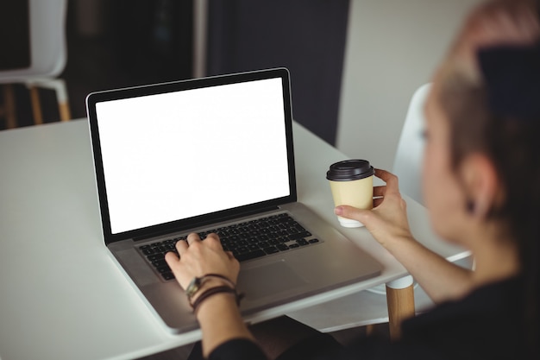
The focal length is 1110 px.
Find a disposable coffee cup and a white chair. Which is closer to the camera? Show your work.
Disposable coffee cup: at (352, 186), depth ≈ 168.5 cm
White chair: at (377, 296), depth ≈ 191.8 cm
Compare the depths: 168.5 < 191.8
Closer to the camera: disposable coffee cup
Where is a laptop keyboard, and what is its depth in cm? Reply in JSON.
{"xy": [241, 241], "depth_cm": 164.9}
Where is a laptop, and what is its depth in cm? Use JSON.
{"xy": [213, 190], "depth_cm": 171.6}
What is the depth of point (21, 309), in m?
1.515
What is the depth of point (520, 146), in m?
1.165
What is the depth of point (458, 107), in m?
1.209
